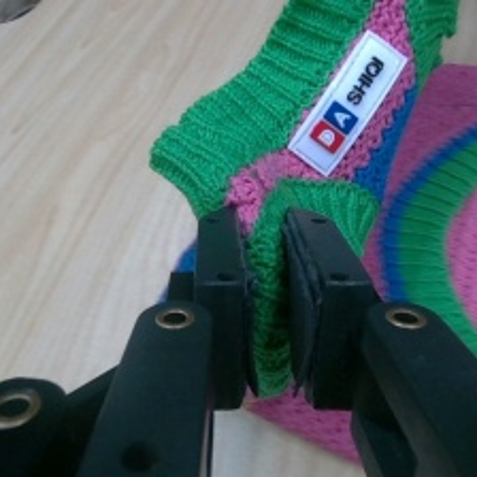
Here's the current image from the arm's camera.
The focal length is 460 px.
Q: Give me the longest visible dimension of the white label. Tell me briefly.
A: From one end to the other, the white label is roughly 37 mm.
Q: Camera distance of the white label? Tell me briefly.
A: The camera sees the white label at a depth of 122 mm.
